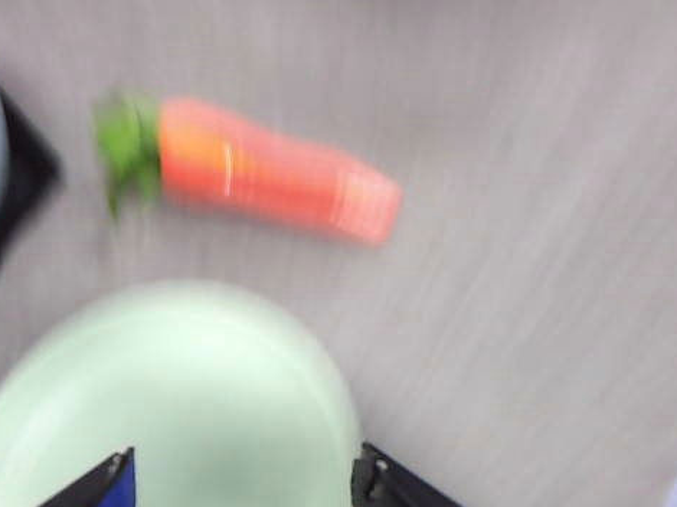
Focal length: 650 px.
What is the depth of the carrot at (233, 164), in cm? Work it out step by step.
Real size ≈ 17.2 cm
Opposite edges: (100, 150), (394, 183)
Size in pixels = √((394 - 100)² + (183 - 150)²) = 296 px
Depth = focal length · real size / size in pixels = 650 · 17.2 / 296 = 37.8 cm
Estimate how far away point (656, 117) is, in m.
0.330
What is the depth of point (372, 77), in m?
0.393
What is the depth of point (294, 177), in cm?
35.4
